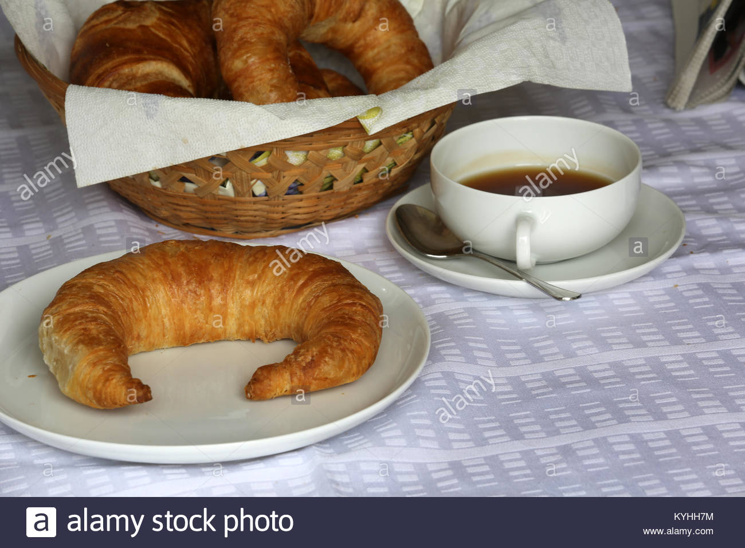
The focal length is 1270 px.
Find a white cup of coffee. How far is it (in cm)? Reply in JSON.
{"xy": [543, 198], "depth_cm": 60.3}
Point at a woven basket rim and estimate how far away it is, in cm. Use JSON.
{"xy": [327, 133], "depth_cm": 62.2}
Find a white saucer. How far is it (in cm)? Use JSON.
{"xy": [568, 271], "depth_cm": 62.5}
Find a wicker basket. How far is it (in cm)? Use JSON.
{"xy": [250, 170], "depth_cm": 62.9}
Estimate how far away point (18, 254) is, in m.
0.678
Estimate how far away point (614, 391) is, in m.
0.562
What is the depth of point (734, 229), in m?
0.685
